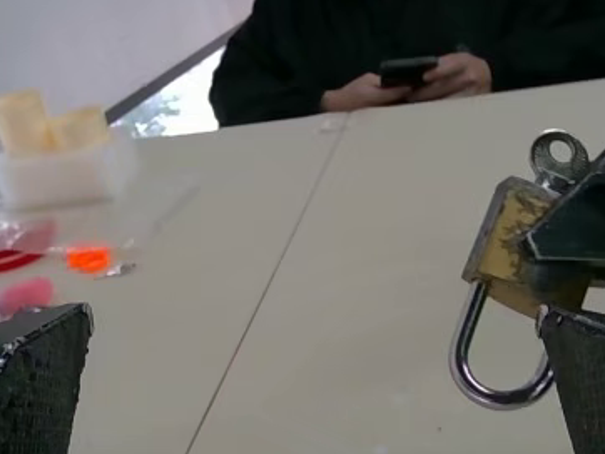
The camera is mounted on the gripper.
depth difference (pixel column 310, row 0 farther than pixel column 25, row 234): 488 mm
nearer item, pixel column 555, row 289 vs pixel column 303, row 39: pixel column 555, row 289
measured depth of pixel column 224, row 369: 370 mm
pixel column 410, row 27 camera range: 1009 mm
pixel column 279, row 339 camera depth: 388 mm
